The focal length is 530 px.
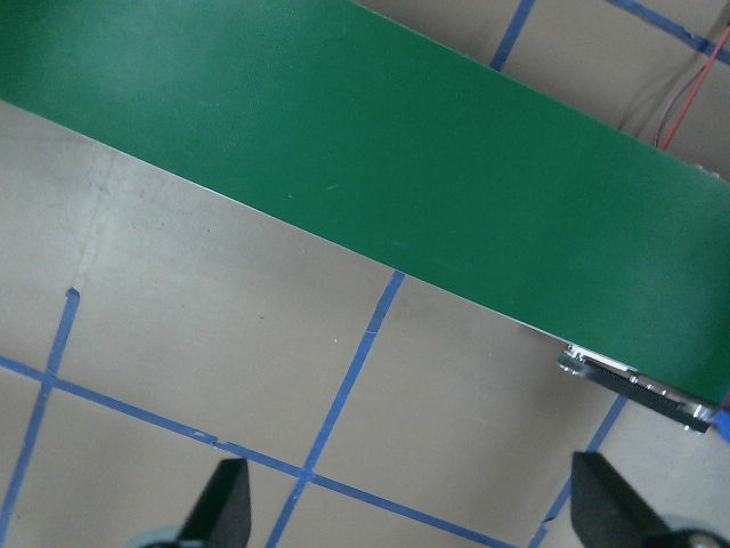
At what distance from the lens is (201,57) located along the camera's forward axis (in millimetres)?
346

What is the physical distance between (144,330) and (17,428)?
159 mm

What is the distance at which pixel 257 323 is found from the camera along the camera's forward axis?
0.463m

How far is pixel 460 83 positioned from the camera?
1.144ft

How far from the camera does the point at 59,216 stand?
0.437m

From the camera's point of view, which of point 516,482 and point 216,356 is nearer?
point 216,356

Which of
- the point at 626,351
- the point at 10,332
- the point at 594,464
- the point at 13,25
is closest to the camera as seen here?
the point at 594,464

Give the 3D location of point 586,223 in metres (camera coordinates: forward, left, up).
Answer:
(0.373, -0.154, 0.036)

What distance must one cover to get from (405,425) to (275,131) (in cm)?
28.7

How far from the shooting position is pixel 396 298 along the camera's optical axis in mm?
459

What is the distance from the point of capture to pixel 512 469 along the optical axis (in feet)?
1.649

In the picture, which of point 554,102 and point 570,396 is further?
point 570,396

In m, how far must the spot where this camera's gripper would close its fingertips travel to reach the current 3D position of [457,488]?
0.384

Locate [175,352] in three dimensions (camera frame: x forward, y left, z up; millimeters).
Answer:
(469, 170, -69)

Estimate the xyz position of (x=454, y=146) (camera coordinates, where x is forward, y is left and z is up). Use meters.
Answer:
(0.359, -0.059, 0.086)

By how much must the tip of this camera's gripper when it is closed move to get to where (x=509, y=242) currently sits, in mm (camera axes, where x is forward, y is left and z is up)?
(215, -89, 80)

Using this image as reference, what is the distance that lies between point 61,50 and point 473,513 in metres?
0.512

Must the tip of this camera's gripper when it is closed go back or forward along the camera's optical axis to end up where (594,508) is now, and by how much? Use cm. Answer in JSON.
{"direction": "back", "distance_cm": 3.1}

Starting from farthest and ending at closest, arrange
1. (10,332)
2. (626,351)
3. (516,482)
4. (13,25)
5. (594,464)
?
1. (516,482)
2. (10,332)
3. (626,351)
4. (13,25)
5. (594,464)

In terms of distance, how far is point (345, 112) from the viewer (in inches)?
13.96

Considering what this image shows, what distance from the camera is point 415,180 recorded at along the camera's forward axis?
0.365 m

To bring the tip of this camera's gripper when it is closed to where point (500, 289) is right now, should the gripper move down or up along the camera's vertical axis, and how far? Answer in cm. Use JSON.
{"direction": "up", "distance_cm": 4.7}

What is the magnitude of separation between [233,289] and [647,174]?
1.086ft

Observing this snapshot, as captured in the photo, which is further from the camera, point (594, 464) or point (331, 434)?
point (331, 434)

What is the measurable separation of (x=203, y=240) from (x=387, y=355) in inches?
7.36

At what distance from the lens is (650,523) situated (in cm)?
11.0

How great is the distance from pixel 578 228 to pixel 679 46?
0.178 metres
